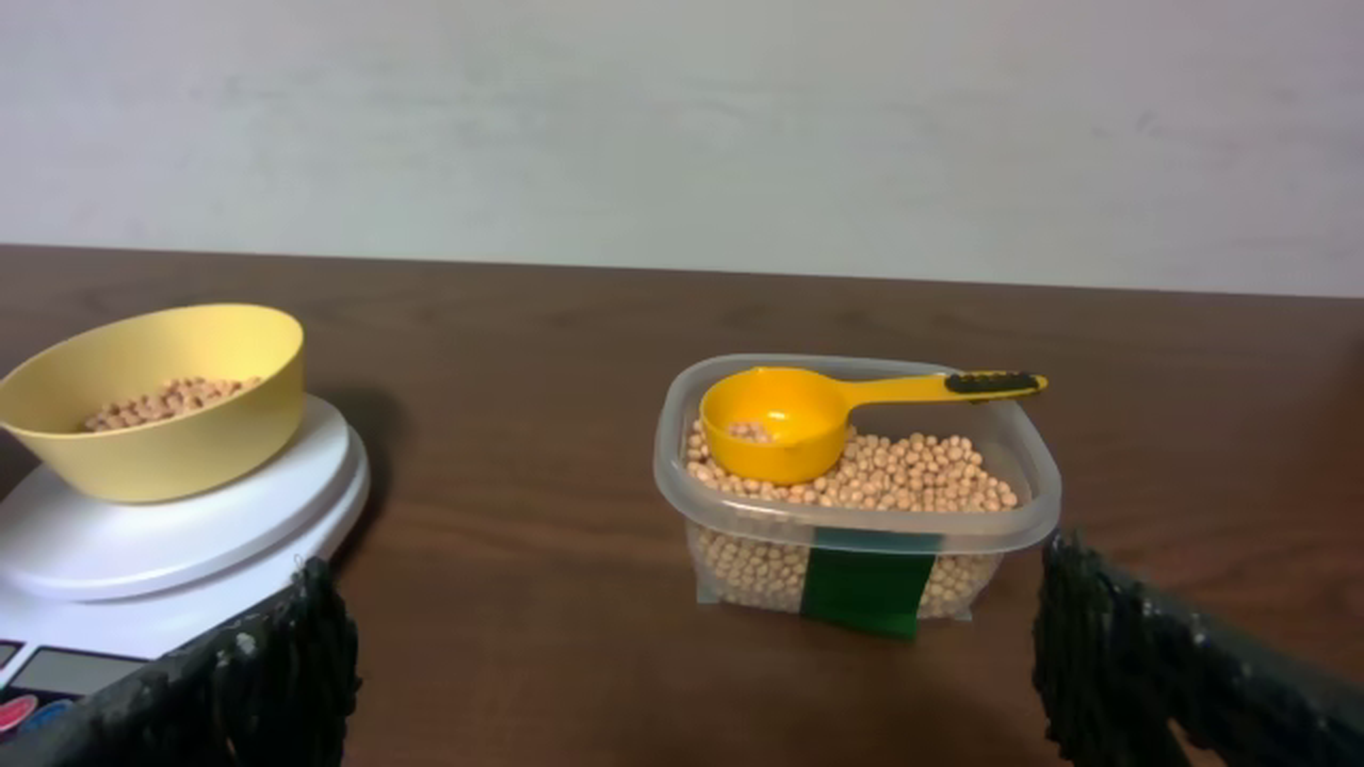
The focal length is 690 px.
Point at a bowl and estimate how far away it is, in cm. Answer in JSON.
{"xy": [167, 459], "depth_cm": 27.6}
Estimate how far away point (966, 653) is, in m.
0.28
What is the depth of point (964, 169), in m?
0.55
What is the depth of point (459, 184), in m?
0.59
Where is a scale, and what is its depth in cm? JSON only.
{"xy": [124, 576], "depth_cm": 26.3}
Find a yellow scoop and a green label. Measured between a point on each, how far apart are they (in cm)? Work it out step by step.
Yellow scoop: at (789, 403), depth ≈ 32.6 cm
Green label: at (864, 586), depth ≈ 27.0 cm
Gap across the image ≈ 7.3 cm
Depth gap = 32.6 - 27.0 = 5.6 cm
Distance = √(gap across the image² + depth gap²) = √(7.3² + 5.6²) = 9.2 cm
